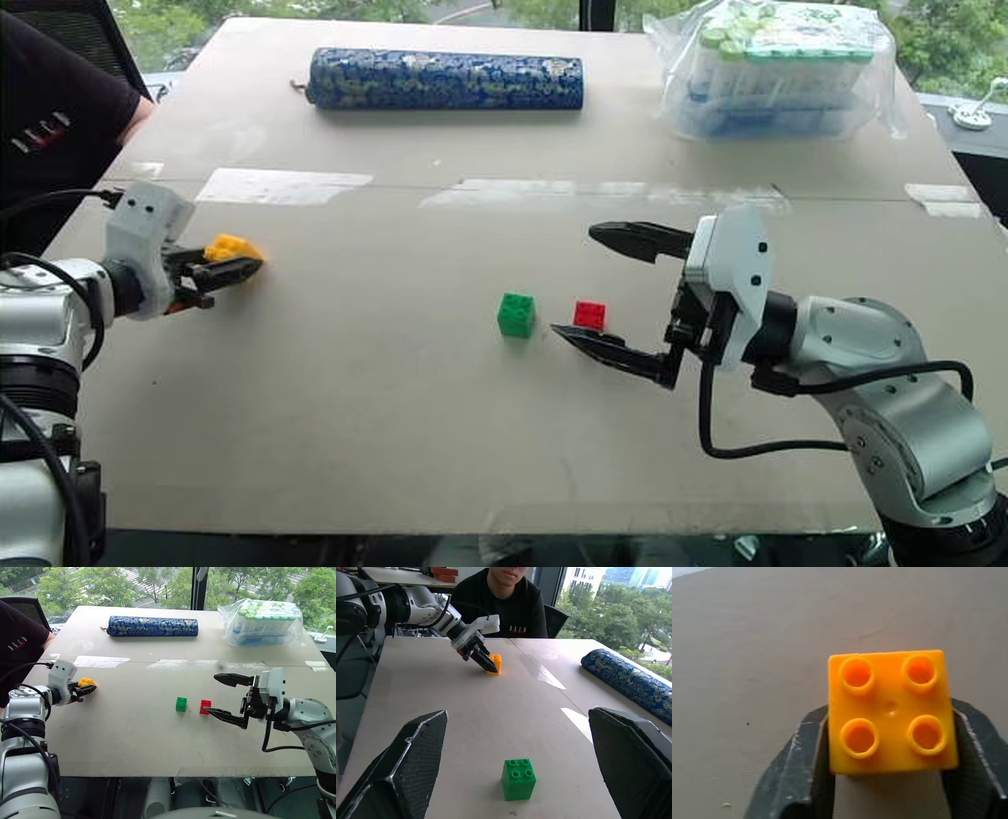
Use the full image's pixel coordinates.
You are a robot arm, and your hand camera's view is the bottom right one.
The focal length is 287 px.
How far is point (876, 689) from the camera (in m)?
0.081
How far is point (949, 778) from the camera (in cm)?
8.5
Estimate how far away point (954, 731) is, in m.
0.081
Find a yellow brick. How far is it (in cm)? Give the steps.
Pixel: (889, 710)
Edge pixels: (827, 715), (952, 708)
Span in the image = √((952 − 827)² + (715 − 708)²) = 125 px
True span ≈ 3.4 cm
Distance = focal length × true span ÷ span in the image = 287 × 3.4 ÷ 125 = 7.8 cm
